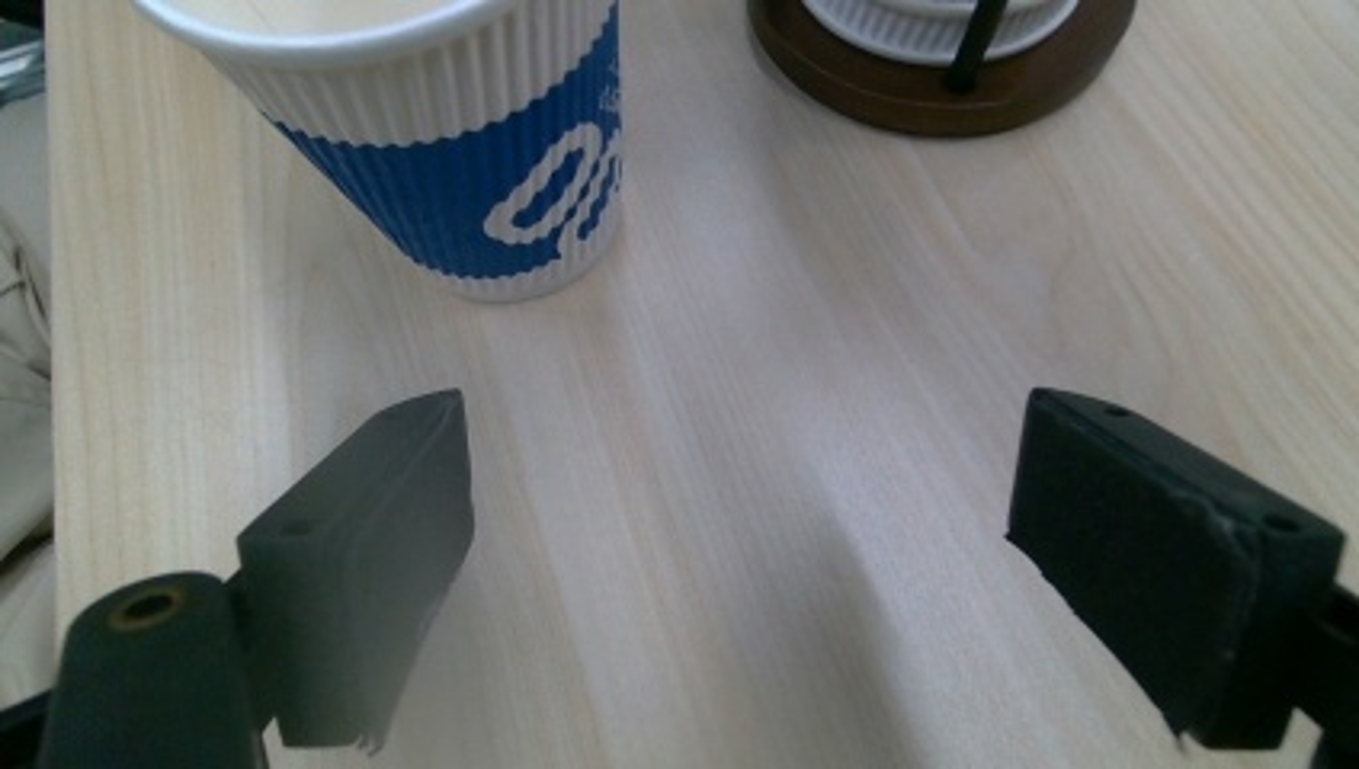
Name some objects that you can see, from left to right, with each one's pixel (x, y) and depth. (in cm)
1. blue white paper cup: [482, 139], 11.5 cm
2. brown wooden cup holder: [966, 97], 17.6 cm

